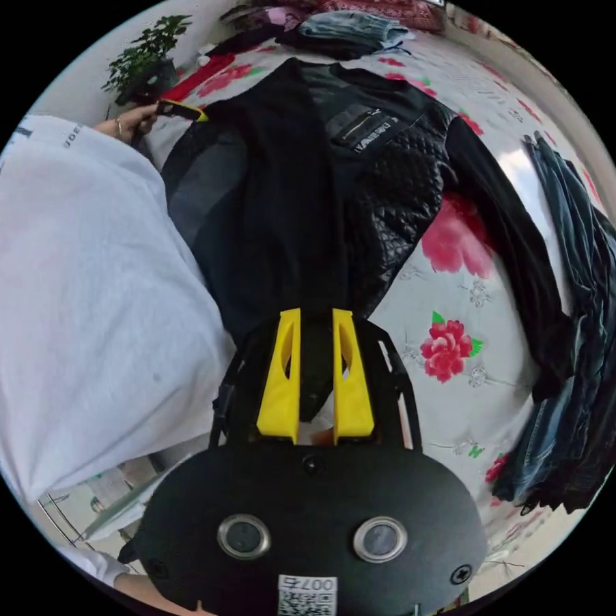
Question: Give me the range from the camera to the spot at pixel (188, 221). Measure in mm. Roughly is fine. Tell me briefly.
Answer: The z-distance from the camera to the spot at pixel (188, 221) is 239 millimetres.

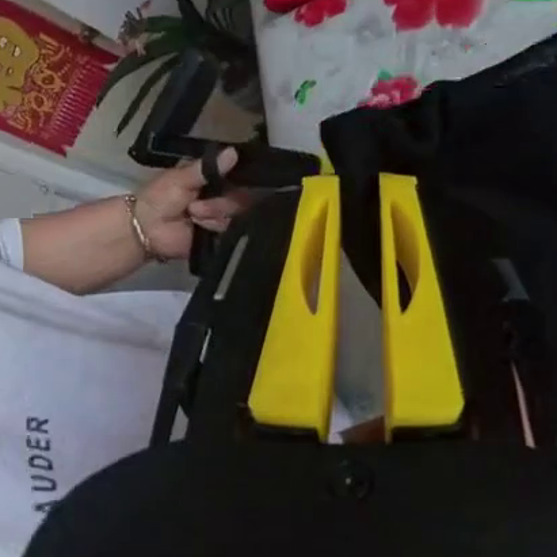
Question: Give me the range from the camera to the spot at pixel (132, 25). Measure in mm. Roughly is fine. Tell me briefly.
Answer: The z-distance from the camera to the spot at pixel (132, 25) is 845 millimetres.

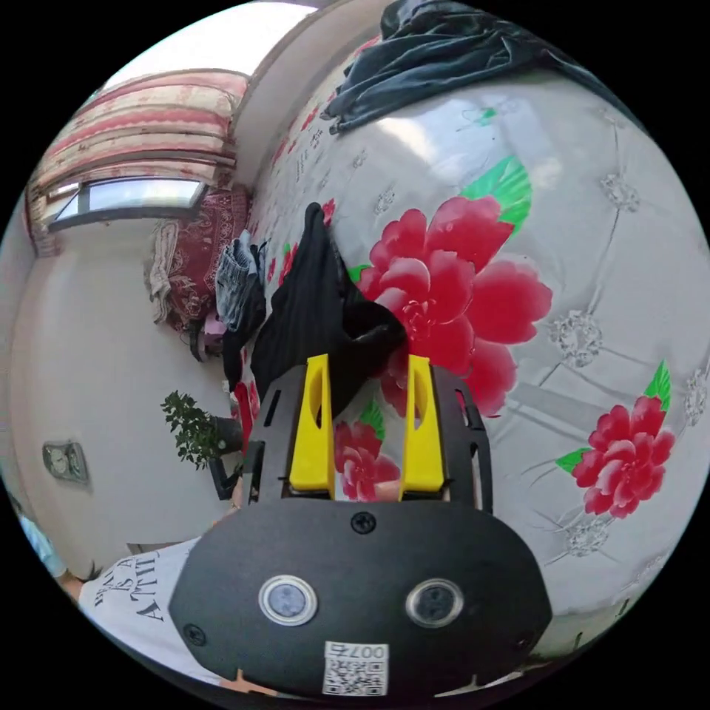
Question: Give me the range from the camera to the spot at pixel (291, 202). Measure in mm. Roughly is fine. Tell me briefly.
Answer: The z-distance from the camera to the spot at pixel (291, 202) is 439 millimetres.

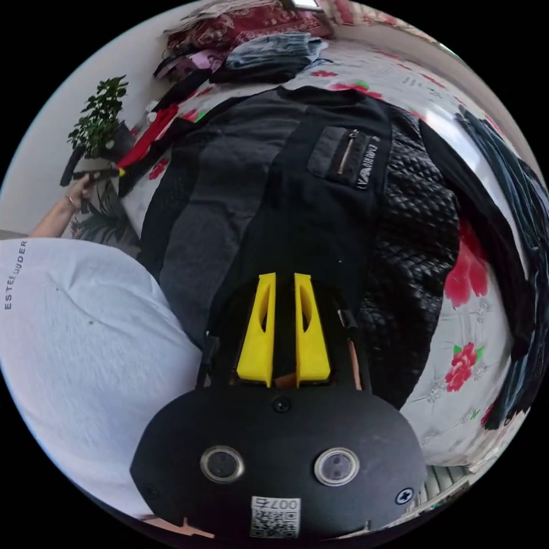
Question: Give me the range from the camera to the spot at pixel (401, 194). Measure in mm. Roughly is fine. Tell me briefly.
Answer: The z-distance from the camera to the spot at pixel (401, 194) is 131 millimetres.

